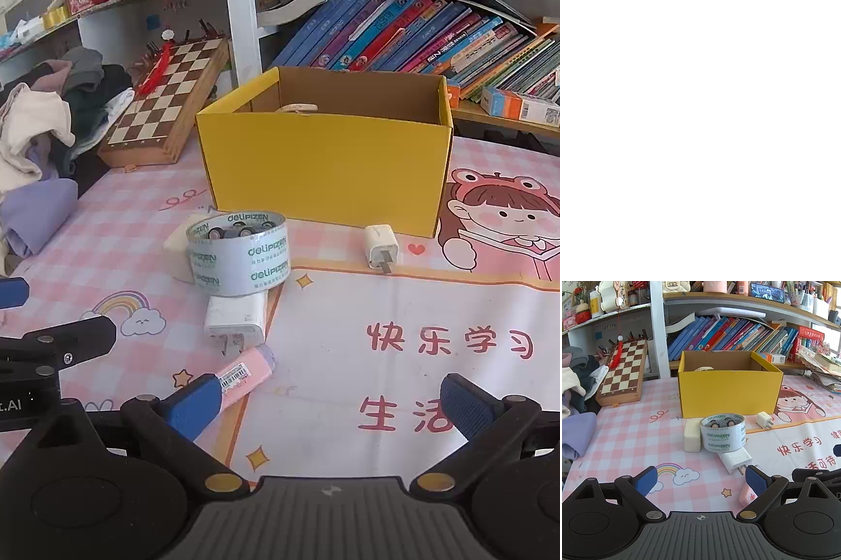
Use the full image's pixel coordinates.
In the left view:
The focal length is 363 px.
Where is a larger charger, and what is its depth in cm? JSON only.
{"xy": [236, 322], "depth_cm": 25.1}
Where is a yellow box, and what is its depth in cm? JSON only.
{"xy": [326, 173], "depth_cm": 32.2}
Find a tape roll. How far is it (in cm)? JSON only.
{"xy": [240, 252], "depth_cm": 25.1}
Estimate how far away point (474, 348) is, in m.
0.26
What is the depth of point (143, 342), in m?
0.27
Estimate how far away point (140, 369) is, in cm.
25.3
